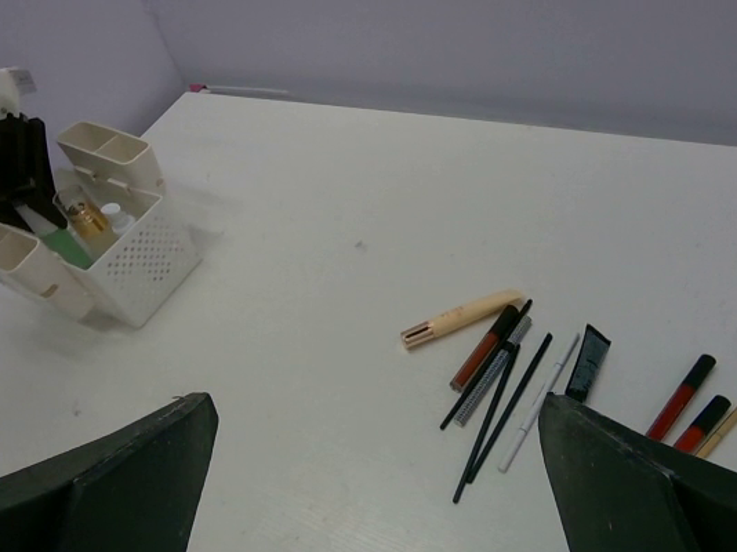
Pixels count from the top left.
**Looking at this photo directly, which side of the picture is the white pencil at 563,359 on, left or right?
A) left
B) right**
B

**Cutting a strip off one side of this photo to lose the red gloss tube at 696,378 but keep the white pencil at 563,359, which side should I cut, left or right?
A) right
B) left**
A

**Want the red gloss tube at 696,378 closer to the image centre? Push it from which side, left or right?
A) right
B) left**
A

